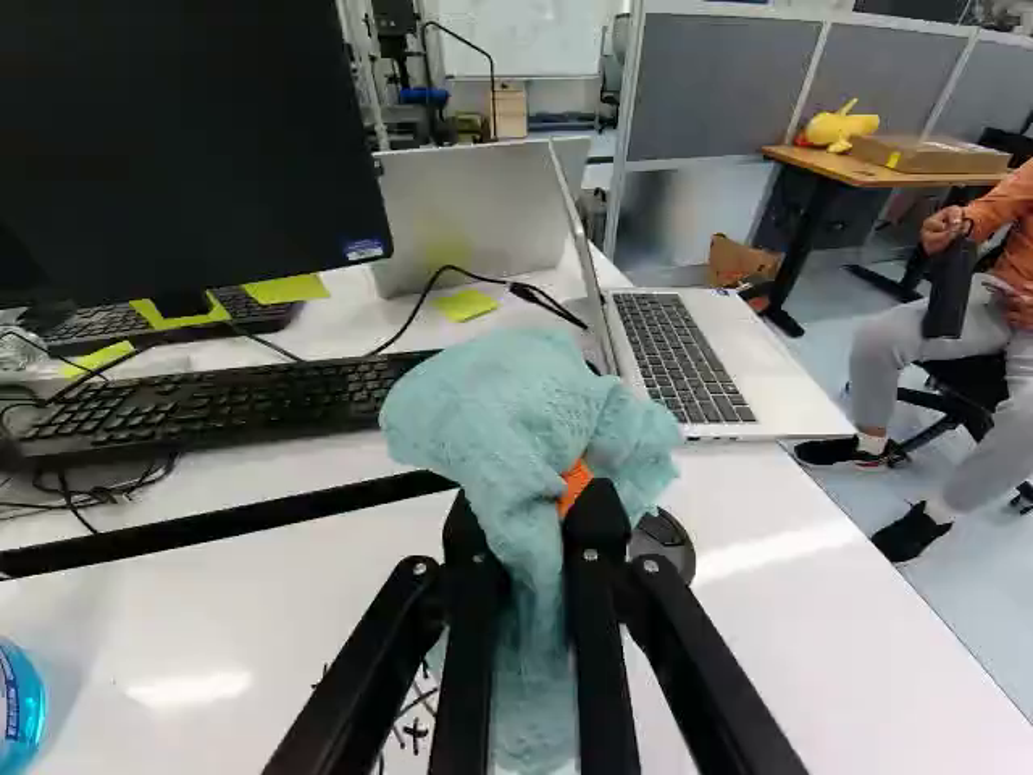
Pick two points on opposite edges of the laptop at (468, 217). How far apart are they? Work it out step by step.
True span ≈ 18.0 cm
Endpoints: (463, 145), (472, 271)
Span in pixels = √((472 - 463)² + (271 - 145)²) = 126 px
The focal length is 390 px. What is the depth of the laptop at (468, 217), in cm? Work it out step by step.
Distance from the camera = focal length · true span / span in pixels = 390 · 18.0 / 126 = 55.7 cm
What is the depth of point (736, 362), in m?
0.47
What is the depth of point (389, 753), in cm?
22.0
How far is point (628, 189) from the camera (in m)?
1.89
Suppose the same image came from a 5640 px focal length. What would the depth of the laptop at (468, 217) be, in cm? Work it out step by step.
Distance from the camera = focal length · true span / span in pixels = 5640 · 18.0 / 126 = 805.7 cm
